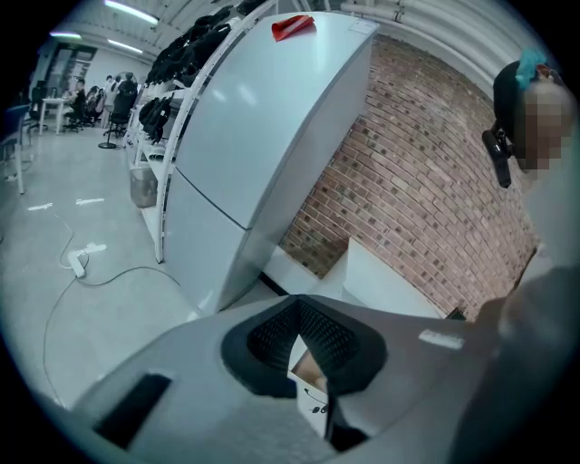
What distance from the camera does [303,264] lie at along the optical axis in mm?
1052

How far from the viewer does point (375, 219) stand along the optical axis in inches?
32.17

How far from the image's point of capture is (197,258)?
53.5 centimetres

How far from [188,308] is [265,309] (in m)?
0.929

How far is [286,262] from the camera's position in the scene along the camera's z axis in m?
1.067

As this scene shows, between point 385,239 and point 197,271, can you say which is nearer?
point 197,271

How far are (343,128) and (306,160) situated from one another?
354mm

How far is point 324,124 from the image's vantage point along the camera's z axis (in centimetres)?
40.1

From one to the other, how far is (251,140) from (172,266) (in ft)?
2.843

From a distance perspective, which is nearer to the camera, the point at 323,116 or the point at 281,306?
the point at 281,306

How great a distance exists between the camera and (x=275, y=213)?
1.854 feet

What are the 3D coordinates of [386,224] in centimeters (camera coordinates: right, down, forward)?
(58.9, -2.2, 79.4)

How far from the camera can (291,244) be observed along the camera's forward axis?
3.488ft

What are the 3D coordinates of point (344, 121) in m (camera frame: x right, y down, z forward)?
(0.241, -0.519, 0.552)

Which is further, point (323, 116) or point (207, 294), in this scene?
point (207, 294)

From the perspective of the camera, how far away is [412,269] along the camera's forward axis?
75.7 cm

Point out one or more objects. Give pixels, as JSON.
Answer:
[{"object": "brick wall", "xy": [426, 182]}]

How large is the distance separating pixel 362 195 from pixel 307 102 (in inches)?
27.12
